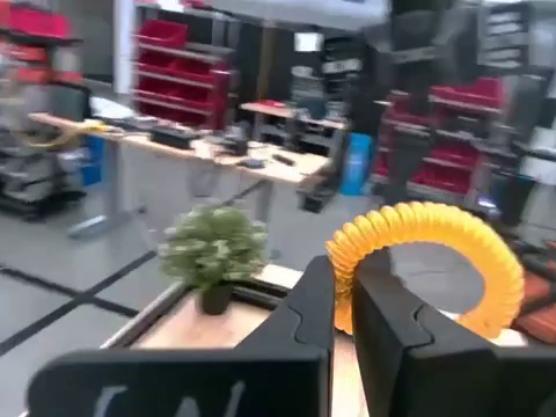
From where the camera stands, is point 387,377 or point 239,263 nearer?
point 387,377

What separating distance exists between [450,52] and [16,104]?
2804 mm

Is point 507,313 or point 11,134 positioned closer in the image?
point 507,313

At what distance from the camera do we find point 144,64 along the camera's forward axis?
4.496 meters

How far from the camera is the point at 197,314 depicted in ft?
2.469

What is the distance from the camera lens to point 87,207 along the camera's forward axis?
3.075 metres

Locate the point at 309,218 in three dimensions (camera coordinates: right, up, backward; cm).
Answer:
(30.6, -9.3, -352.3)

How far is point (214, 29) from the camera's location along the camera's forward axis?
445.1 centimetres

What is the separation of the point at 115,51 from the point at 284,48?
210.9 centimetres

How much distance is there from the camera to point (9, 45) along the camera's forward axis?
233.9cm

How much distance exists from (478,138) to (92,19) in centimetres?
470.9

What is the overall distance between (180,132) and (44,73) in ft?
3.106

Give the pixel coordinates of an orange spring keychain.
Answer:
(433, 250)

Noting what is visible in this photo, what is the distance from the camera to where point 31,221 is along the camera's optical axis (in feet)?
9.042

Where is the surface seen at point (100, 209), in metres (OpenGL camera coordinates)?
(-1.417, -0.006, -3.124)

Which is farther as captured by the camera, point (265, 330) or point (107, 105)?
point (107, 105)

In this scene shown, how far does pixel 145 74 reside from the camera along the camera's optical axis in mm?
4557

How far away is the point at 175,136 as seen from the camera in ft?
7.462
